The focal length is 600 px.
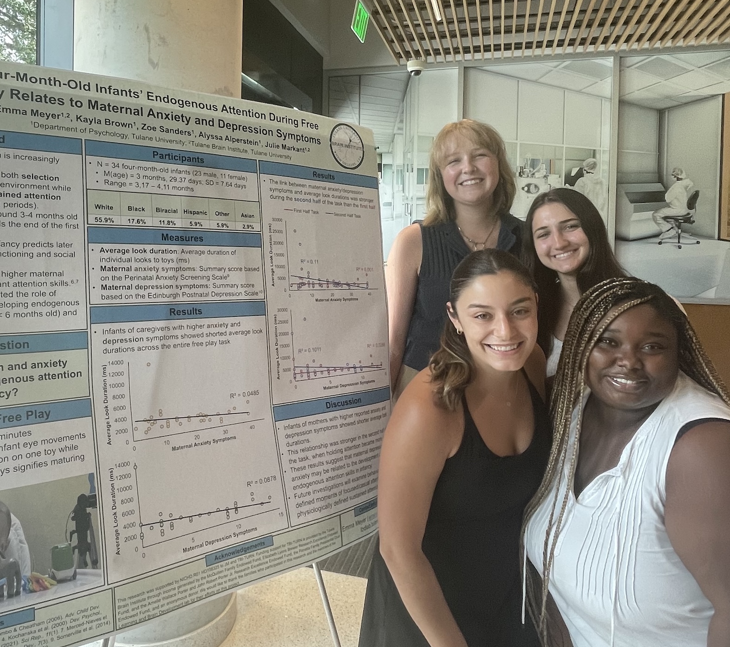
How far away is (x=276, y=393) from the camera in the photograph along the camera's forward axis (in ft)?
4.40

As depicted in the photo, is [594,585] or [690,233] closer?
[594,585]

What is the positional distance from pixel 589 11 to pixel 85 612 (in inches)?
207

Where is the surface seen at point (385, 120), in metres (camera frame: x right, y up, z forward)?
(0.19, 2.12, 6.29)

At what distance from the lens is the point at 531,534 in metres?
1.36

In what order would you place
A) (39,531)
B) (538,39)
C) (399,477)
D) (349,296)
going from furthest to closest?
(538,39)
(349,296)
(399,477)
(39,531)

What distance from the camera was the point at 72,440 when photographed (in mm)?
1043

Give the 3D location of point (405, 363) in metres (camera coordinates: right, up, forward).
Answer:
(0.13, -0.14, 2.04)

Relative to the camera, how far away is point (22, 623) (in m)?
0.99

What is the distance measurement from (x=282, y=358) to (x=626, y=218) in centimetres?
512

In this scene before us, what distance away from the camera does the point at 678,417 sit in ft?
3.58

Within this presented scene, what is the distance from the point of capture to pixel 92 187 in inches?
43.1

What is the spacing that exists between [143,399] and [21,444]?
9.0 inches

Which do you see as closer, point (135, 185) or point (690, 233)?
point (135, 185)

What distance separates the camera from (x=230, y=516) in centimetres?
125

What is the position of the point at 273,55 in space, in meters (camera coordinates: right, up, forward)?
(-0.74, 2.14, 4.72)

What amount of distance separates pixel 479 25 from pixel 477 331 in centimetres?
458

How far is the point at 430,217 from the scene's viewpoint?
2.00 m

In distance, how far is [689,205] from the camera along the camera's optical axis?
553 cm

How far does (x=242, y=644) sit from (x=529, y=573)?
1546 millimetres

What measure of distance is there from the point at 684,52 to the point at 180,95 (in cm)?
559

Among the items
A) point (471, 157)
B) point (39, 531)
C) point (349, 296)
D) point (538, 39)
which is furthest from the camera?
point (538, 39)

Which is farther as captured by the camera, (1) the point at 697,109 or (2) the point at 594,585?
(1) the point at 697,109
